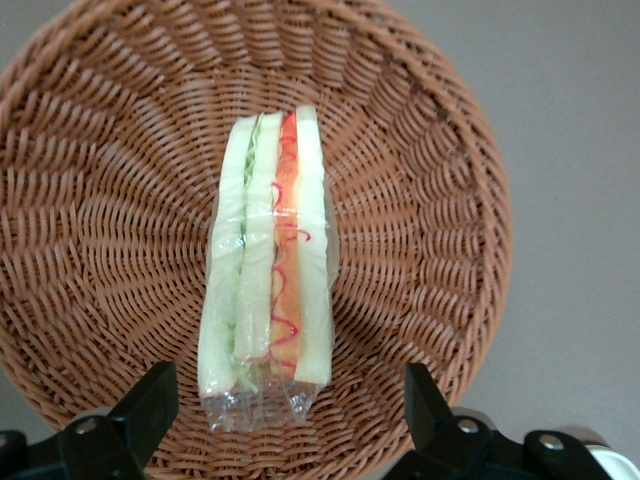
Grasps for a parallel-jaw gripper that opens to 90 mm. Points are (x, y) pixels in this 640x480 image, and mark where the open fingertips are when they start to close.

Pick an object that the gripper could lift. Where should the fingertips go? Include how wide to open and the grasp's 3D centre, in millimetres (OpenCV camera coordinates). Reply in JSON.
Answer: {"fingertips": [[170, 296], [371, 258]], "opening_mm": 88, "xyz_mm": [-23, 14, 166]}

